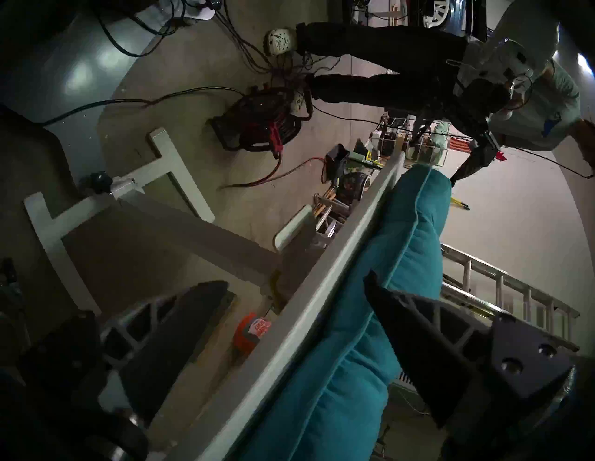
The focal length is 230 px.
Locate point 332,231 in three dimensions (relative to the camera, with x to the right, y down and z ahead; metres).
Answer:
(0.365, 0.056, 2.103)

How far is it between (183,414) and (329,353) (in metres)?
1.670

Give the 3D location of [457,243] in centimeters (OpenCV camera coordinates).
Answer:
(154.1, 17.8, 197.5)

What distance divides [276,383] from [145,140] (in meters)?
0.830

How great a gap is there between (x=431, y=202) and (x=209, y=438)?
0.348 m

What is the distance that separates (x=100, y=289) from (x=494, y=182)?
3.760 meters

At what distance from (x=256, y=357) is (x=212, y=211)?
98.2cm

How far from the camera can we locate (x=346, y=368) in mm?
160

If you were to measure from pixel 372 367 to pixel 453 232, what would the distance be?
7.982 feet

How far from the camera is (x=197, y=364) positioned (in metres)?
1.221

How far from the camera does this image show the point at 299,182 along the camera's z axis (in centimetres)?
169.3

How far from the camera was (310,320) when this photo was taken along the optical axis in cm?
18.4

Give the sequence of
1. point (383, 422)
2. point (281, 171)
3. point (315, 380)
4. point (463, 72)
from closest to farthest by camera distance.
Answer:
point (315, 380) < point (463, 72) < point (281, 171) < point (383, 422)

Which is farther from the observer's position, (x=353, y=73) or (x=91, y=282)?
(x=353, y=73)

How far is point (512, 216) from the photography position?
6.855 feet

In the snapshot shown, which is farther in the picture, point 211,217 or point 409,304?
point 211,217

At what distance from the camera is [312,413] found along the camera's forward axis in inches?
5.25

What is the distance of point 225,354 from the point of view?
1450mm

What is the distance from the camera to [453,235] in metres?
2.048

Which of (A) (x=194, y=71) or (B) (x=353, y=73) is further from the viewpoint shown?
(B) (x=353, y=73)

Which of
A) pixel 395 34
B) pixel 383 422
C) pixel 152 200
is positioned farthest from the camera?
pixel 383 422

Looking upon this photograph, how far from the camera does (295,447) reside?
11.7 centimetres

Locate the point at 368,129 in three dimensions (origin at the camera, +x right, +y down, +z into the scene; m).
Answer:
(0.997, -1.264, 2.906)
